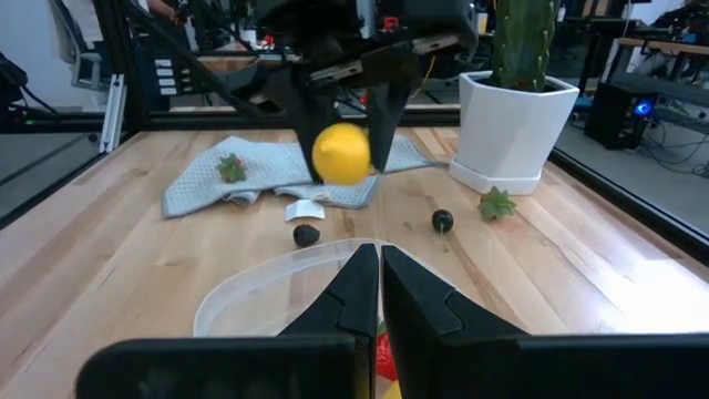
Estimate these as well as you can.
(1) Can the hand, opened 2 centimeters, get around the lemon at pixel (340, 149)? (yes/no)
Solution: No.
